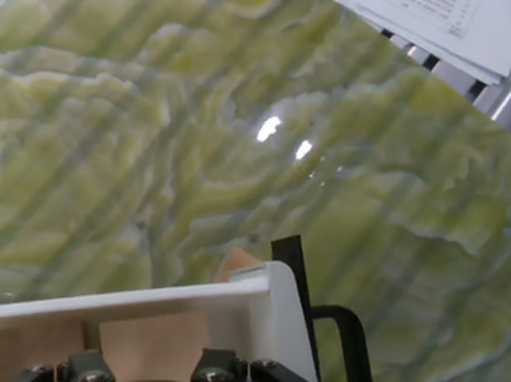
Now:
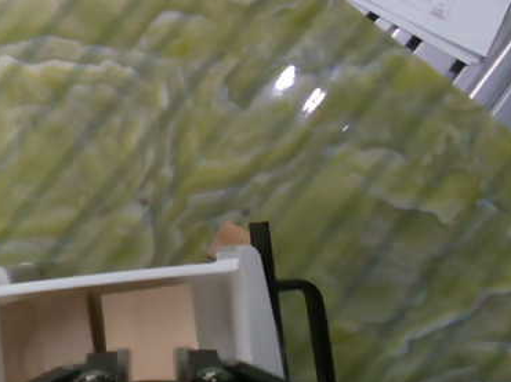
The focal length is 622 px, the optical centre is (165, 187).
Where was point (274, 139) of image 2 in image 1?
[284, 161]
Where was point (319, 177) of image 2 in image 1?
[334, 202]
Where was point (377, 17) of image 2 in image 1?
[392, 34]
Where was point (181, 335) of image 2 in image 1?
hidden
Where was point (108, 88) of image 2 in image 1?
[104, 103]
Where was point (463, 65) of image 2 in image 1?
[483, 86]
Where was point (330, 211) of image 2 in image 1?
[346, 239]
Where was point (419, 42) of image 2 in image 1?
[436, 61]
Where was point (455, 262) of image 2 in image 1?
[483, 297]
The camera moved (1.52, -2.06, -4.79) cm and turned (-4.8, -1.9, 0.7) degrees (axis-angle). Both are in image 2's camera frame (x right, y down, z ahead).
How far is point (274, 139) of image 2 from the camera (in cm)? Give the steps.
Match in image 1: (284, 161)
Lens distortion: small
Without the rotation = (284, 161) rotated by (4.8, 1.9, -0.7) degrees = (306, 107)
Disparity in x = 306 − 274 = 32 px
Pixels from centre = 306 − 165 = 141 px
Depth = (focal length × move right − pixels from centre × move ahead) / disparity = (622 × 1.52 − 141 × (-4.79)) / 32 = (945.44 − (-675.39)) / 32 = 1620.83 / 32 = 50.7 cm
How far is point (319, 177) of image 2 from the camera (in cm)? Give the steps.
Match in image 1: (334, 202)
Lens distortion: small
Without the rotation = (334, 202) rotated by (4.8, 1.9, -0.7) degrees = (357, 148)
Disparity in x = 357 − 319 = 38 px
Pixels from centre = 357 − 165 = 192 px
Depth = (focal length × move right − pixels from centre × move ahead) / disparity = (622 × 1.52 − 192 × (-4.79)) / 38 = (945.44 − (-919.68)) / 38 = 1865.12 / 38 = 49.1 cm
